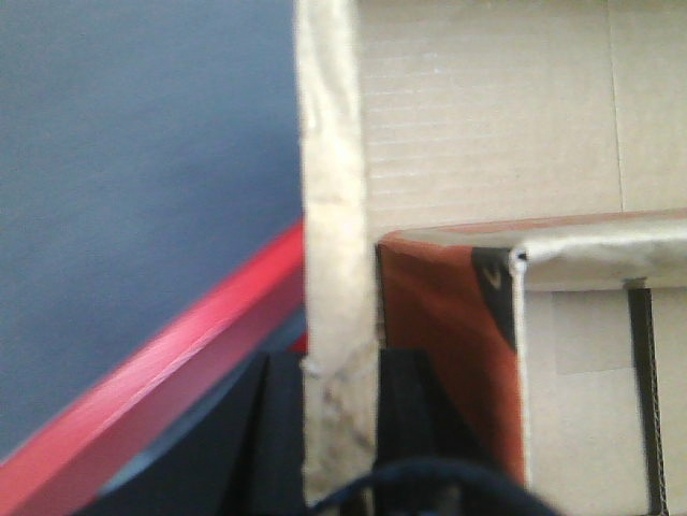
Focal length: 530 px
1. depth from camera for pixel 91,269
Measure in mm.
440
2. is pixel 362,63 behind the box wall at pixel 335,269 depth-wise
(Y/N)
Y.
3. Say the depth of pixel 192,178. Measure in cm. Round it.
49
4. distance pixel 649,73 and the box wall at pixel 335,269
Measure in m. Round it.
0.26
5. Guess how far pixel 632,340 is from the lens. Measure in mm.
250
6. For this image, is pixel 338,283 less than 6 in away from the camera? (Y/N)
Y.
